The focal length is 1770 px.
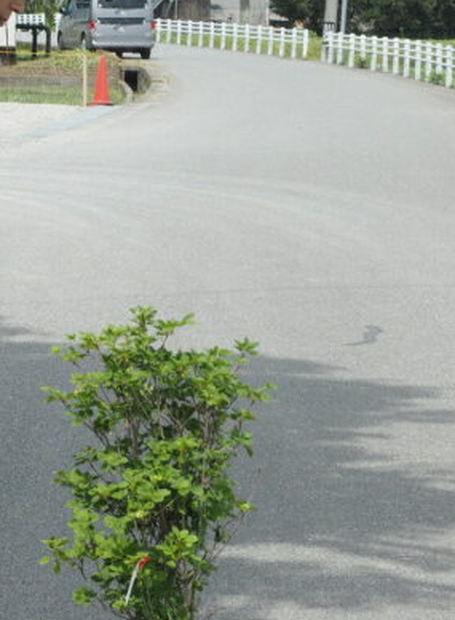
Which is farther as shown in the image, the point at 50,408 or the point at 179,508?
the point at 50,408

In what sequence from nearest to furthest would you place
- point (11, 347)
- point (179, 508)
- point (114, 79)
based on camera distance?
point (179, 508) < point (11, 347) < point (114, 79)

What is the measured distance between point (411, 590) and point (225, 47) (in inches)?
2198

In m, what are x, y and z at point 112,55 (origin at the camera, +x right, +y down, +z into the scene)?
(-2.80, -6.21, 43.29)

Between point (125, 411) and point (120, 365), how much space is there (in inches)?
4.5

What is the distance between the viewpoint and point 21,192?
17400 mm

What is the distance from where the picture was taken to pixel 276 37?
5706cm

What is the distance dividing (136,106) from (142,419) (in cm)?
2528

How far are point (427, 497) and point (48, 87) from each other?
27.6 metres

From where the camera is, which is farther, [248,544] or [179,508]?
[248,544]

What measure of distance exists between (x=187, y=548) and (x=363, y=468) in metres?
3.49

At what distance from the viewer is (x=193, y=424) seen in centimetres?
423

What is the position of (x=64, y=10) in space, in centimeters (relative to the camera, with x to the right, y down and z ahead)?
(-457, -840, 4982)

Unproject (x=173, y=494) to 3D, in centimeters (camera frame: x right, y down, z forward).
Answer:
(-12, 42, 406)

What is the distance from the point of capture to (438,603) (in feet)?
18.5

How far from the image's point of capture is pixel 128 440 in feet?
13.9

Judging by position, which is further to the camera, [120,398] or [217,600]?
[217,600]

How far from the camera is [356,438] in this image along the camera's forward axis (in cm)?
796

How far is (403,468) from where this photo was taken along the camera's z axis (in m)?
7.44

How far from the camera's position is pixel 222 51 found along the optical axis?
55.4 m

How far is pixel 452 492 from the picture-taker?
23.2ft

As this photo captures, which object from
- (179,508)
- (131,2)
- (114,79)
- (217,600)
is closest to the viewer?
(179,508)

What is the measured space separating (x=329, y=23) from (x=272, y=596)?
4575 cm
